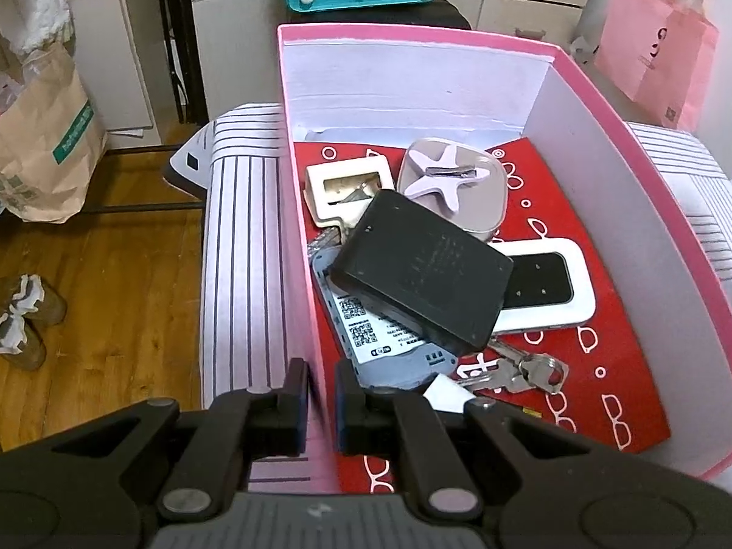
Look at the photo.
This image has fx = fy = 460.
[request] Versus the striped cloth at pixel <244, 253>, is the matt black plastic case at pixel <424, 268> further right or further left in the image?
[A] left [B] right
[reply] B
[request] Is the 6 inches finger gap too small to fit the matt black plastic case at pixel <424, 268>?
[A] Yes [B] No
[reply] B
